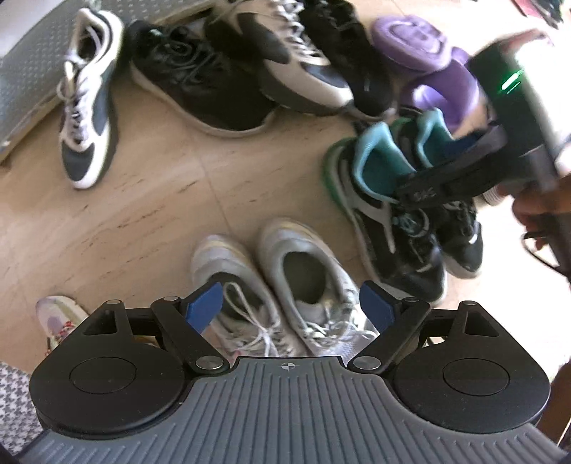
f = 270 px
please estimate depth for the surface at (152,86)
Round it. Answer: 28 cm
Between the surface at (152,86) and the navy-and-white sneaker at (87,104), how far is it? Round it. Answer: 9 cm
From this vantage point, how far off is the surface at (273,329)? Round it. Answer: 26 cm
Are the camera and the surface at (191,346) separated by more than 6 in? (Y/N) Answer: N
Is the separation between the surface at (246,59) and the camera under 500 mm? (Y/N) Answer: Y
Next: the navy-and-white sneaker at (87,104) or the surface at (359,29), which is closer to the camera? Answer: the navy-and-white sneaker at (87,104)
